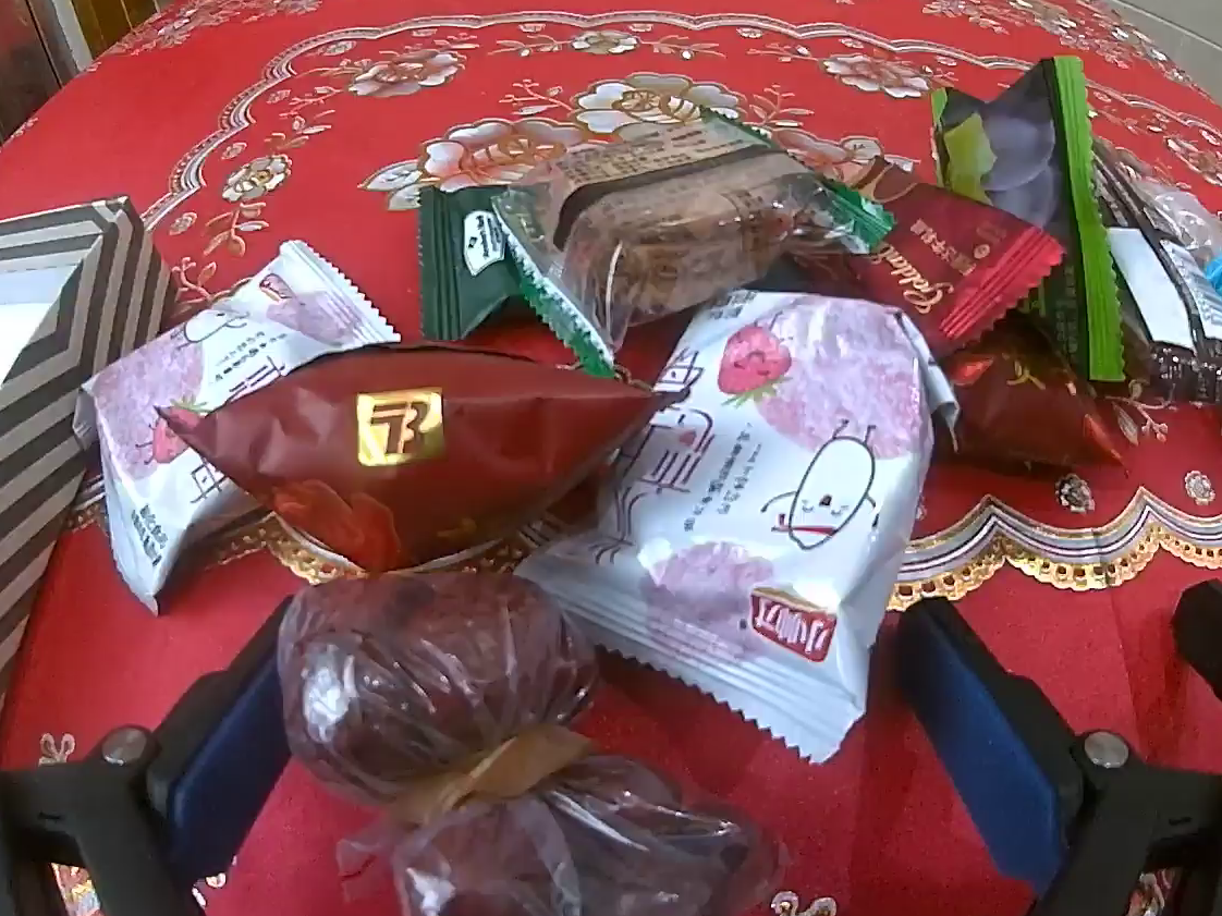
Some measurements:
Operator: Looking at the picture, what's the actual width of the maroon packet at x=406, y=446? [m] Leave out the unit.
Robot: 0.031
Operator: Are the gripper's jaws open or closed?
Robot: They are open.
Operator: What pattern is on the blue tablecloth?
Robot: The tablecloth is red, with flowers.
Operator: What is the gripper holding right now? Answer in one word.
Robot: Nothing
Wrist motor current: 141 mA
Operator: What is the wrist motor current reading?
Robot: The wrist motor current is 141 mA.
